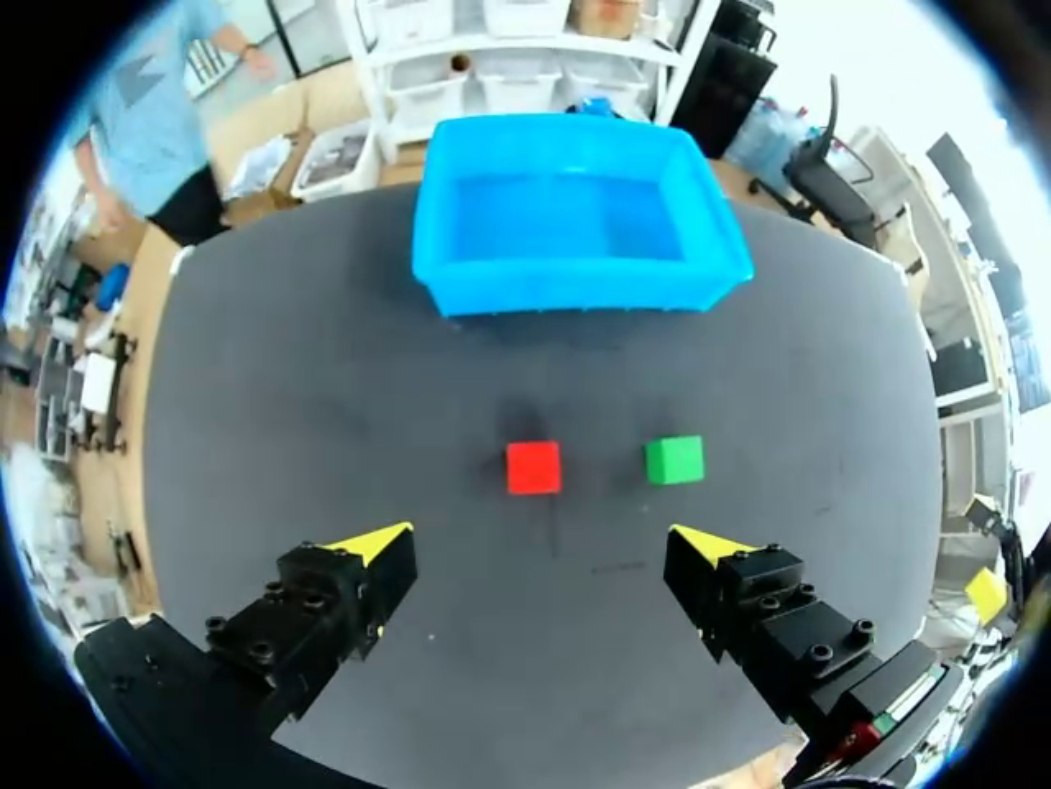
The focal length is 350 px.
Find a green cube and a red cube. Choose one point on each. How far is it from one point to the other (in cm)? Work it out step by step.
Green cube: at (674, 459), depth ~ 21.6 cm
Red cube: at (532, 469), depth ~ 20.8 cm
Difference across the image ~ 9.3 cm
Depth difference = 21.6 - 20.8 = 0.8 cm
Straight-line distance = sqrt(difference across the image**2 + depth difference**2) = sqrt(9.3**2 + 0.8**2) = 9.3 cm
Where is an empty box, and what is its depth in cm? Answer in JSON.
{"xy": [575, 214], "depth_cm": 27.7}
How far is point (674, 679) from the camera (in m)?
0.21
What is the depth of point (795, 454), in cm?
25.4
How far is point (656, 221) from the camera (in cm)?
28.3
